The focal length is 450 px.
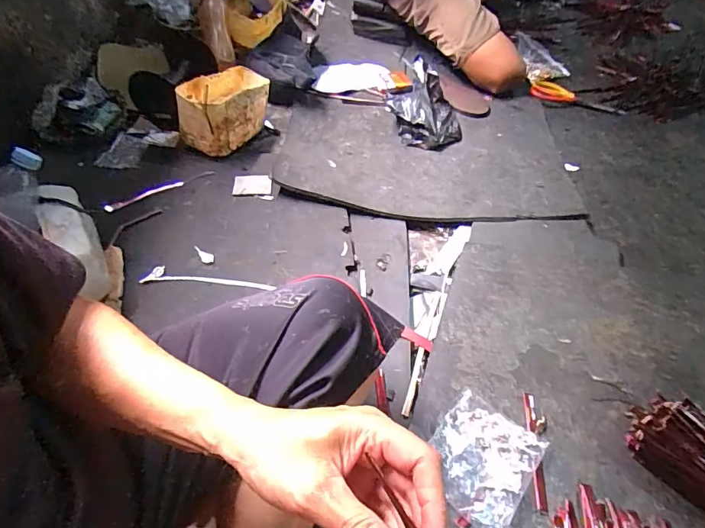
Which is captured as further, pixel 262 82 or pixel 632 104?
pixel 632 104

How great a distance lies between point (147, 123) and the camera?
956 mm

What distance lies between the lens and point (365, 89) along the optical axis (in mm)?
1121

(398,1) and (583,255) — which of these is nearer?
(583,255)

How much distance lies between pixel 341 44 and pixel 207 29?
34.1 cm

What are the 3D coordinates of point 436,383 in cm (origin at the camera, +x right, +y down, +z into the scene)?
(11.5, 16.4, 60.9)

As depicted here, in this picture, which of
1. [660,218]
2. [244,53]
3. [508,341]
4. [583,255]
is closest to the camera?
[508,341]

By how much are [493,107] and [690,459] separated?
2.782 feet

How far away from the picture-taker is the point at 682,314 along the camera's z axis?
668 millimetres

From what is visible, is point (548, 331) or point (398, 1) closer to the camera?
point (548, 331)

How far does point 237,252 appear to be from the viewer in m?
0.743

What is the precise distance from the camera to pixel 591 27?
1334 mm

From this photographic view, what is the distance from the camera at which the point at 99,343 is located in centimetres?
33.5

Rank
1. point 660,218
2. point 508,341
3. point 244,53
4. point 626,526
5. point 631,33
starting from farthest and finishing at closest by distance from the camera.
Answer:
point 631,33, point 244,53, point 660,218, point 508,341, point 626,526

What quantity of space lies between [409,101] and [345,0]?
0.450 meters

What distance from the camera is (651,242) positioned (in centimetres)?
79.2

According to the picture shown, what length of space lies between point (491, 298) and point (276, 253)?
357mm

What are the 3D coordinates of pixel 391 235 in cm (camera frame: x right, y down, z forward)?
(7.0, -5.1, 80.2)

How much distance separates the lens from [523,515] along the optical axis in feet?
1.674

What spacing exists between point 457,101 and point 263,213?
614 millimetres

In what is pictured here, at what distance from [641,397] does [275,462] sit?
0.556 metres

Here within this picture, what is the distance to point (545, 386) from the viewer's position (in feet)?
2.007

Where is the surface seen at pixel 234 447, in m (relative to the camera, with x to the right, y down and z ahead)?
(-0.073, 0.113, 0.273)
